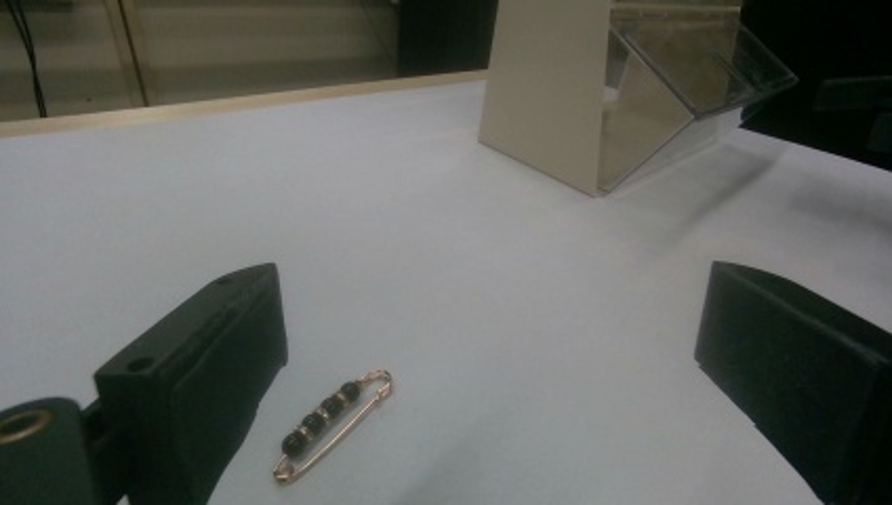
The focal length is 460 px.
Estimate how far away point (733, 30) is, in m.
0.439
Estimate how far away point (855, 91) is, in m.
0.371
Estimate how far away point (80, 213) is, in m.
0.258
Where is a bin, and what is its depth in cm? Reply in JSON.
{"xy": [619, 89], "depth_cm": 31.8}
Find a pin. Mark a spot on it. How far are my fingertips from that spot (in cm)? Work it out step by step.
Where the fingertips would meet: at (485, 283), depth ≈ 11.4 cm
Pin: at (335, 421), depth ≈ 16.9 cm
Ahead = object depth - fingertip depth = 16.9 - 11.4 = 5.5 cm
Right of the fingertips ≈ -5.1 cm
Down from the fingertips ≈ 5.5 cm
Distance = √(ahead² + right² + down²) = √(5.5² + (-5.1)² + 5.5²) = 9.3 cm
